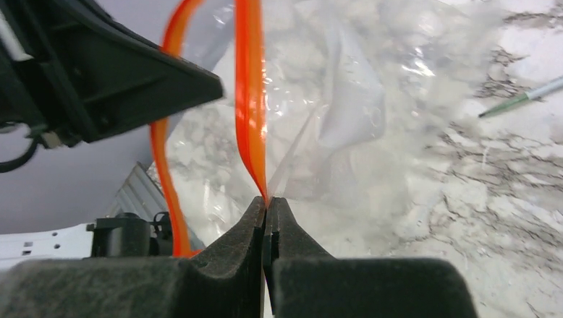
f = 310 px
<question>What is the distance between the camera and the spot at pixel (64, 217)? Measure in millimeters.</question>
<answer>651mm from the camera.</answer>
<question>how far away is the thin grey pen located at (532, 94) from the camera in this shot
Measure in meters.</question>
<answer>About 0.308m from the camera.</answer>
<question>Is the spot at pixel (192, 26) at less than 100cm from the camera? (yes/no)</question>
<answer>yes</answer>
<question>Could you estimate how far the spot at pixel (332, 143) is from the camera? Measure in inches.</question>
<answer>16.9in.</answer>
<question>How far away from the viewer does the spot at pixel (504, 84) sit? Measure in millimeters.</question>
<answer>Its depth is about 332mm.</answer>
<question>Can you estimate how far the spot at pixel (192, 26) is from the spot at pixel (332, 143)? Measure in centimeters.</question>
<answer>41.4cm or so.</answer>
